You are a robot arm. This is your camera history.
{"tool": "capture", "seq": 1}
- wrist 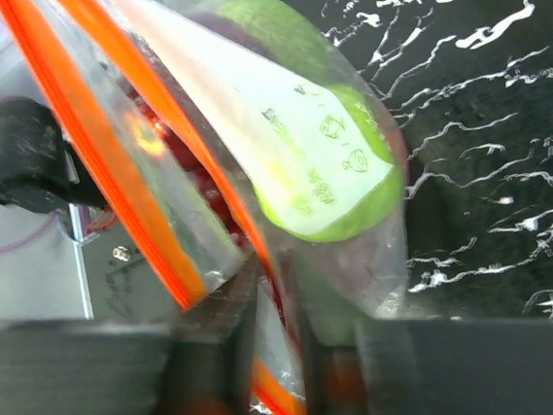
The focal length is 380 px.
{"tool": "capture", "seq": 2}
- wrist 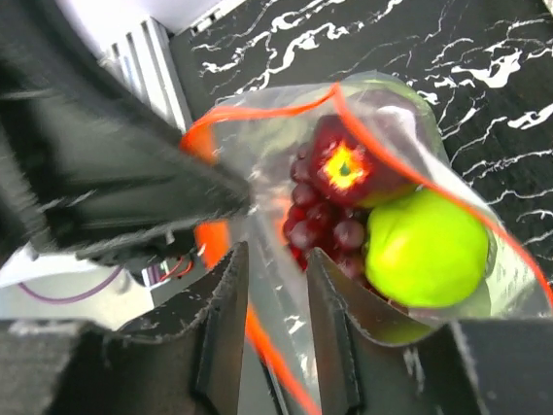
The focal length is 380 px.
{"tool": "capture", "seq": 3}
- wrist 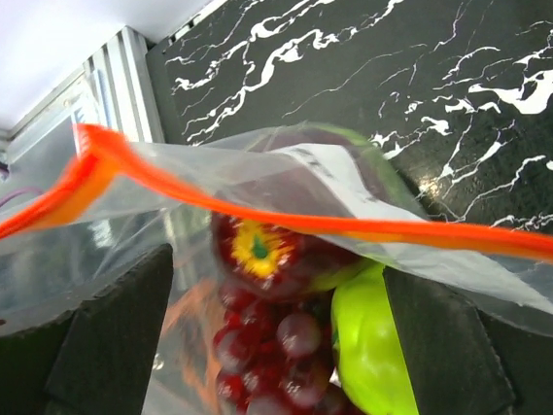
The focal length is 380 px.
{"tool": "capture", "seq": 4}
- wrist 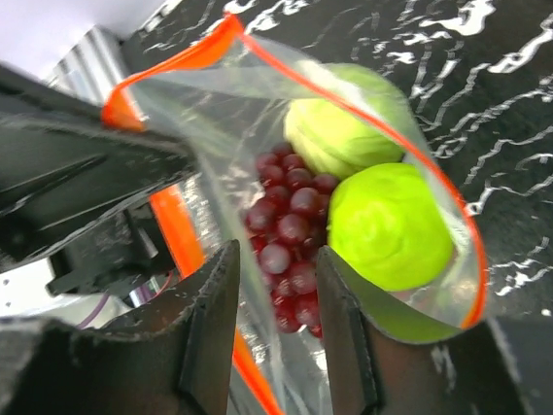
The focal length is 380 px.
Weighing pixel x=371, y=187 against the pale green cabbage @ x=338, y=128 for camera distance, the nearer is pixel x=371, y=187.
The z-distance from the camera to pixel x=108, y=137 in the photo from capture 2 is 0.135 metres.
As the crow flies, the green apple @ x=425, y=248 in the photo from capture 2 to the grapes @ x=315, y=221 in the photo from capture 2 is 0.075 metres.
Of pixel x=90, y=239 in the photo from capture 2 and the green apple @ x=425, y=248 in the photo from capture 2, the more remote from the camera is the green apple @ x=425, y=248 in the photo from capture 2.
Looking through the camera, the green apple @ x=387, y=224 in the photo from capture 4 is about 0.208 metres away.
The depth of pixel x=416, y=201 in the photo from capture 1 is 0.287 metres.
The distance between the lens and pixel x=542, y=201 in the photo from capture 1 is 0.250 metres.
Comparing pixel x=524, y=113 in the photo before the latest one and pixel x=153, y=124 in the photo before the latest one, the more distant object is pixel x=153, y=124 in the photo before the latest one.
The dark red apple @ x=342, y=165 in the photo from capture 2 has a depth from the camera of 0.213 metres.
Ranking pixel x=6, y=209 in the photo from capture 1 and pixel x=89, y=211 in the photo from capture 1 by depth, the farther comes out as pixel x=6, y=209 in the photo from capture 1.
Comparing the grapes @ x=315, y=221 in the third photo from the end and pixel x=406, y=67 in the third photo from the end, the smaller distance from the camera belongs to the grapes @ x=315, y=221 in the third photo from the end.
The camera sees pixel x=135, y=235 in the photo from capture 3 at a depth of 0.398 metres.
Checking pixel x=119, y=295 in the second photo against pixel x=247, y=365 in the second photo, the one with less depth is pixel x=247, y=365 in the second photo.
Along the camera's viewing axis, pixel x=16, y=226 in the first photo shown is 0.514 metres out.
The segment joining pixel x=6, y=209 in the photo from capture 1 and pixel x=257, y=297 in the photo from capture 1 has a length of 0.573 metres.
